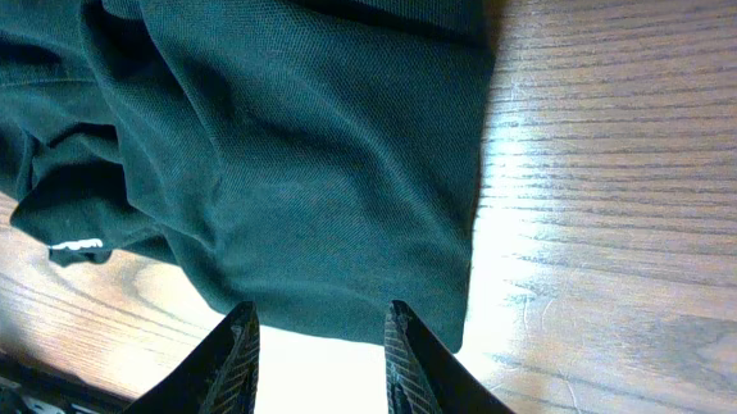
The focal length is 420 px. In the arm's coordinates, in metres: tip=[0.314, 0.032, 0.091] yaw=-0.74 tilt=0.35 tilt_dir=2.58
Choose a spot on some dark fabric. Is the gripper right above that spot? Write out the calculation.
Dark fabric: pixel (237, 114)
Spot straight below the gripper: (391, 184)
Error right in the picture ≈ -0.061 m
Error up in the picture ≈ 0.023 m
Picture right, in the arm's axes = (cos(yaw), sin(yaw)) = (cos(-0.74), sin(-0.74)) = (0.738, -0.674)
Picture up, in the arm's axes = (-sin(yaw), cos(yaw)) = (0.674, 0.738)
Move = error right * picture right + error up * picture up = -0.061 * (0.738, -0.674) + 0.023 * (0.674, 0.738) = (-0.030, 0.058) m
Goal = tip + move = (0.314, 0.032) + (-0.030, 0.058) = (0.284, 0.090) m
Length of the move = sqrt((-0.030)^2 + 0.058^2) = 0.065 m
Lined up (within 0.02 m)? 0.065 >= 0.02, so no
